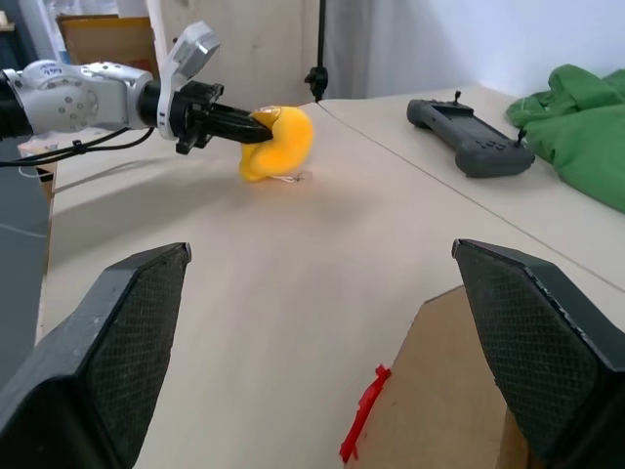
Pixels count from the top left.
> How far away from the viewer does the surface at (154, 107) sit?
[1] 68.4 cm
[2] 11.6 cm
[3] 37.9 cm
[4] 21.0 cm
3
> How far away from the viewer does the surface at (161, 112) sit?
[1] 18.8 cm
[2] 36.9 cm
2
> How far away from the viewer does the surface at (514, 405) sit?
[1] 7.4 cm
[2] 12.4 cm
1
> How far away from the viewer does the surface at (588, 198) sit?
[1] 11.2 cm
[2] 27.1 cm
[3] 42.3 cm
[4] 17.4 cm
3
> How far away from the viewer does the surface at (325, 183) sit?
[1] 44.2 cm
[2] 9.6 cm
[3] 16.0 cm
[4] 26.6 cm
1
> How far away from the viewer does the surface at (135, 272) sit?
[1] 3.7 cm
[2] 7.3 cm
2
